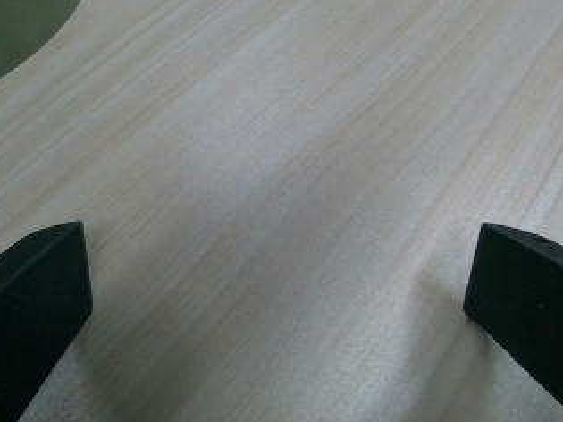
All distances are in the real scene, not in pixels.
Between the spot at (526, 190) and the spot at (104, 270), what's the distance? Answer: 0.120 m.
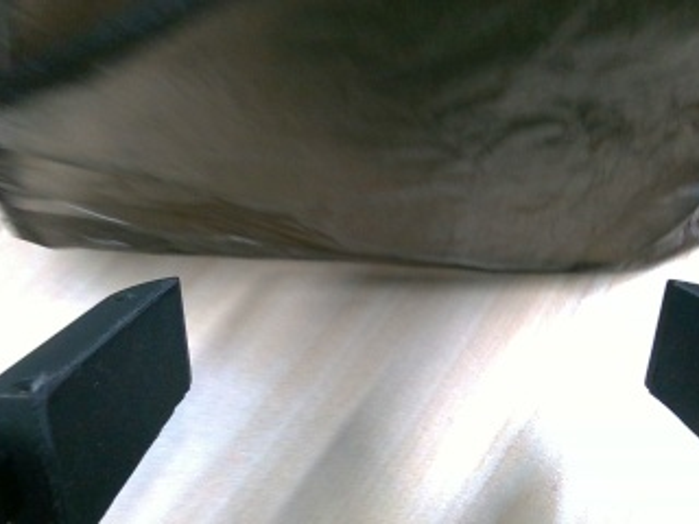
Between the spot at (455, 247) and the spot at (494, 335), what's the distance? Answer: 0.029 m.
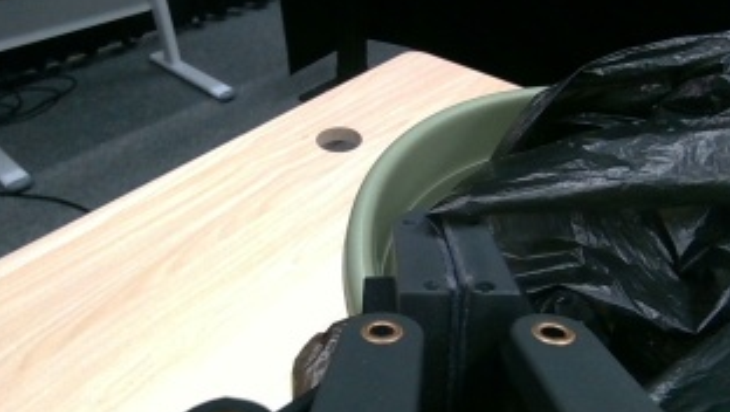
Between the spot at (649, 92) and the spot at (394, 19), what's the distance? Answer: 1.663 m.
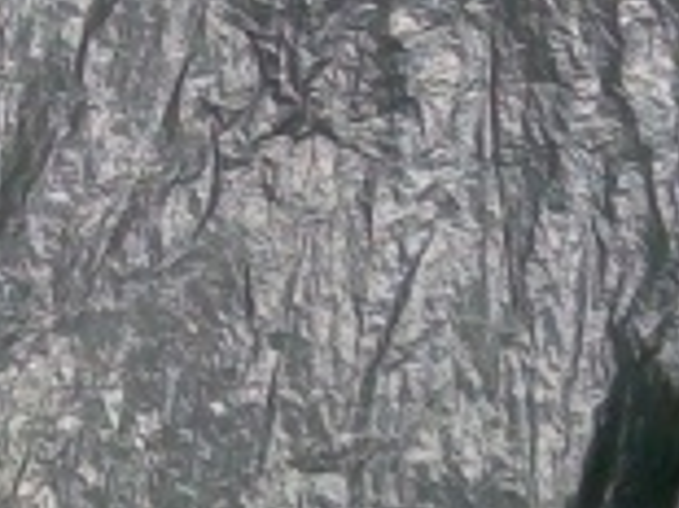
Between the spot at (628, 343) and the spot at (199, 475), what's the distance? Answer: 0.048 m.
